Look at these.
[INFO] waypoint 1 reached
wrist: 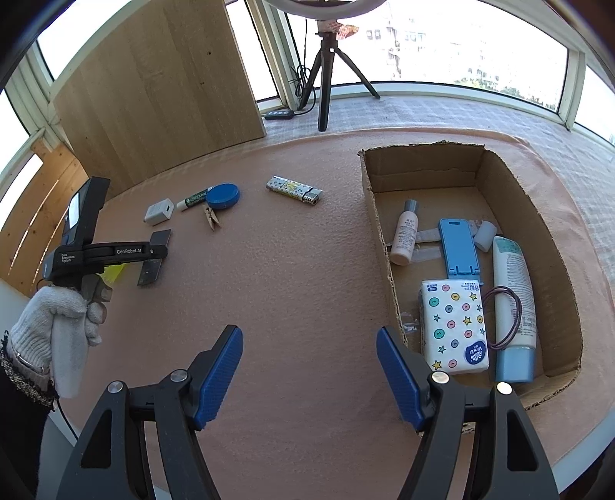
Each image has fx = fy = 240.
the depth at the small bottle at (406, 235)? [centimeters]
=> Around 20.6 cm.
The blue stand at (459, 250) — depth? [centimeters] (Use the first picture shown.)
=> Around 20.2 cm.
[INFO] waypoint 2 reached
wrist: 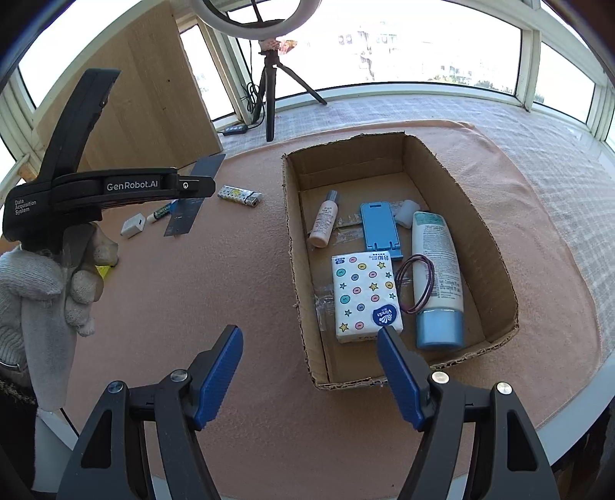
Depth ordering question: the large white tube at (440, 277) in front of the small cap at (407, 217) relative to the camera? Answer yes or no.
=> Yes.
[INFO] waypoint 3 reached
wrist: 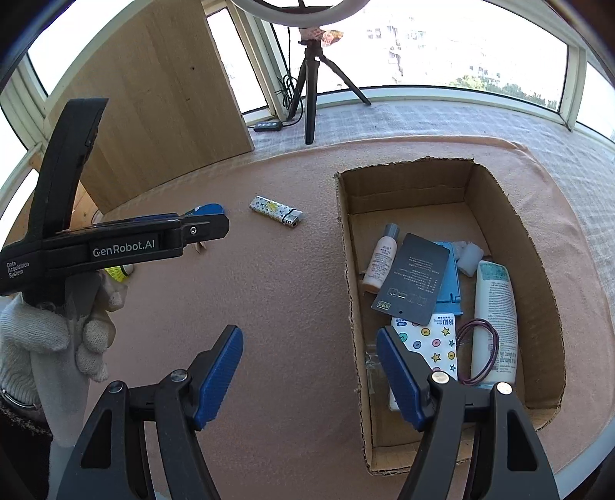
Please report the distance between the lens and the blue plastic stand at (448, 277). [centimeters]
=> Around 19.9 cm.
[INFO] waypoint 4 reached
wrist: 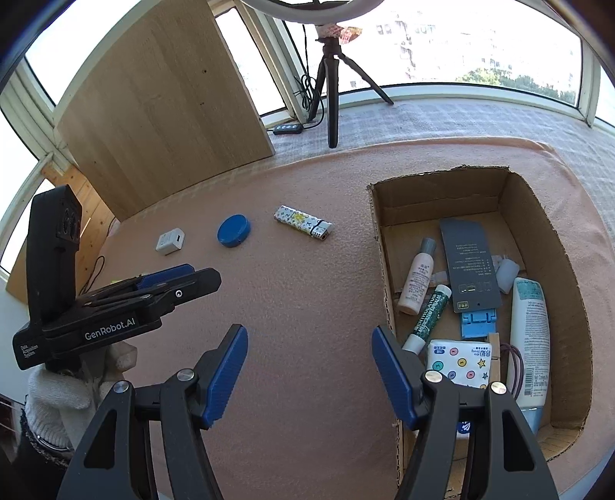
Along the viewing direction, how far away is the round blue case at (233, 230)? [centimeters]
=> Around 31.5 cm.
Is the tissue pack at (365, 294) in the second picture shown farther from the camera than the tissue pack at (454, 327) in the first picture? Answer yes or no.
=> Yes.
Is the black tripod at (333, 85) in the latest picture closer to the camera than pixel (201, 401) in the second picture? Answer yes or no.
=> No.
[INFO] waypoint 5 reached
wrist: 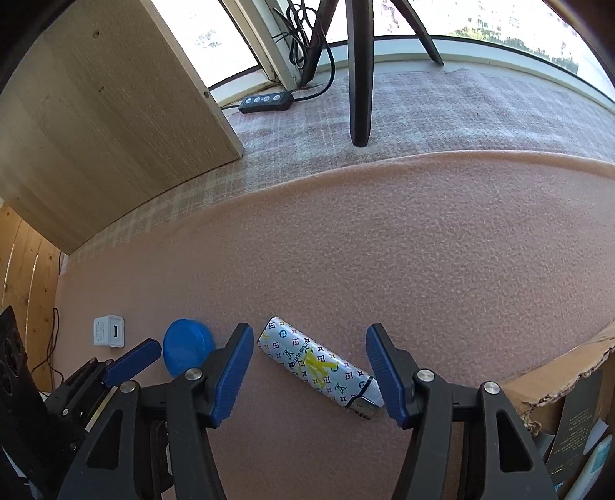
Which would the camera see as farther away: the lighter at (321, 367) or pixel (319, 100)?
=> Pixel (319, 100).
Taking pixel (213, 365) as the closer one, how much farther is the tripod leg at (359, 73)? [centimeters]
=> Around 4.9 cm.
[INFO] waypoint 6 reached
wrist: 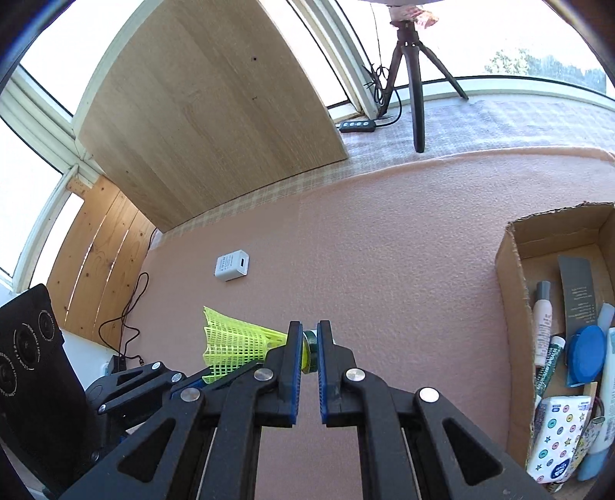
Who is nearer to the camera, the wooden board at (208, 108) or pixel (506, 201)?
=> Pixel (506, 201).
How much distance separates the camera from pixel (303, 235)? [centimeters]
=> Around 31.2 cm.
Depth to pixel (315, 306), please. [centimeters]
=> Around 25.7 cm.
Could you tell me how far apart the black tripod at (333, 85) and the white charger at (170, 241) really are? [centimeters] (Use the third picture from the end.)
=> Around 36.8 cm.
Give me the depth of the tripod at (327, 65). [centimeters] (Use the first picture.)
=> Around 30.1 cm.
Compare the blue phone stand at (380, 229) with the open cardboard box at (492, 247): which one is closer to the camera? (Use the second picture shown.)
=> The open cardboard box.
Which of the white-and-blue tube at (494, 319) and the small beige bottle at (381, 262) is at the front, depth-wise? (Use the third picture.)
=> The white-and-blue tube.
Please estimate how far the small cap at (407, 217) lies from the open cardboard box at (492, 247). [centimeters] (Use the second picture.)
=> Around 10.5 cm.
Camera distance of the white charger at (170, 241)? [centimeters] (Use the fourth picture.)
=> Around 34.7 cm.
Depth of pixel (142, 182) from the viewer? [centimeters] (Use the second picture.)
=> Around 10.7 cm.
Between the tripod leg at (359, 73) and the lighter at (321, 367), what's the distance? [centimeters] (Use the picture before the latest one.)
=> Around 20.2 cm.
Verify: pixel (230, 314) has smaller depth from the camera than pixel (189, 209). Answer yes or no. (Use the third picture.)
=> Yes.
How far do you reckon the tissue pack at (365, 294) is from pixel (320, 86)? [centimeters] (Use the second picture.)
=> Around 56.9 cm.
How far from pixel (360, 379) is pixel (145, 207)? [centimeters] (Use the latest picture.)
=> Around 66.2 cm.
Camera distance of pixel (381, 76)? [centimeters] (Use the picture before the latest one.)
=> Around 19.6 cm.
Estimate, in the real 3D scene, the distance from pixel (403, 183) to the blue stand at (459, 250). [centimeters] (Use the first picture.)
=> Around 10.4 cm.
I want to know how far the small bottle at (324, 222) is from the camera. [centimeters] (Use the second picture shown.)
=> Around 24.7 cm.
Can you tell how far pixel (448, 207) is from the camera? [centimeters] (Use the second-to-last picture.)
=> Around 13.3 cm.
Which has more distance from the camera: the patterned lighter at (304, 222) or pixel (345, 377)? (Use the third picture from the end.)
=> The patterned lighter at (304, 222).
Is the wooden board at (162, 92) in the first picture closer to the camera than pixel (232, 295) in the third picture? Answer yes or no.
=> No.
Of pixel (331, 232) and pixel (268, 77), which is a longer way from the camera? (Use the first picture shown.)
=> Pixel (268, 77).
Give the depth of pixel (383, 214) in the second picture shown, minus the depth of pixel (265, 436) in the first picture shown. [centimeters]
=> 8.5 cm.
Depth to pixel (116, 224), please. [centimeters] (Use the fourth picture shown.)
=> Around 57.6 cm.
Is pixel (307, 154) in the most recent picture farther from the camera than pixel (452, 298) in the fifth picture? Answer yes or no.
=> Yes.
